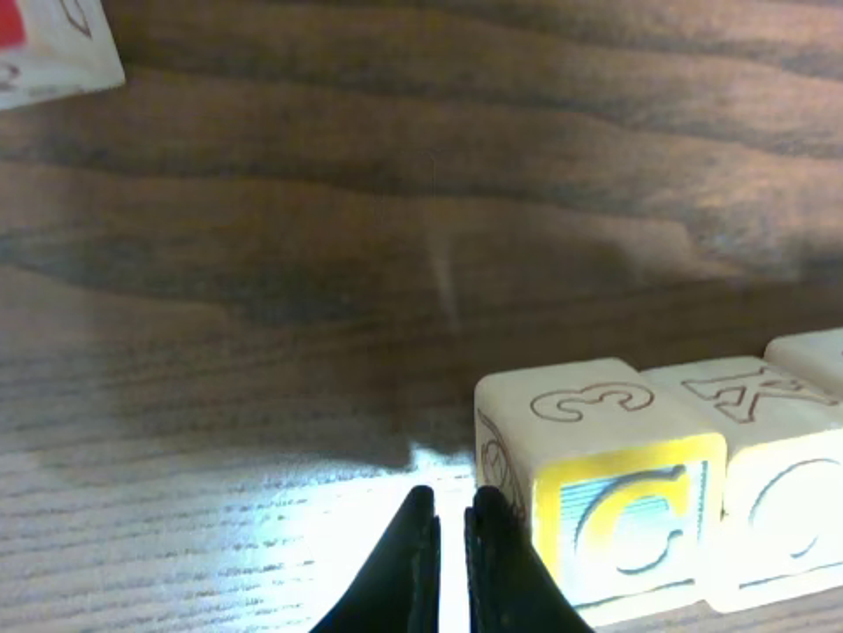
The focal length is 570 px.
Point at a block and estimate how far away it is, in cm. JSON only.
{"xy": [814, 449], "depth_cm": 8.4}
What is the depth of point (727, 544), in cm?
8.5
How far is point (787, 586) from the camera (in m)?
0.09
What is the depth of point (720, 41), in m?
0.10
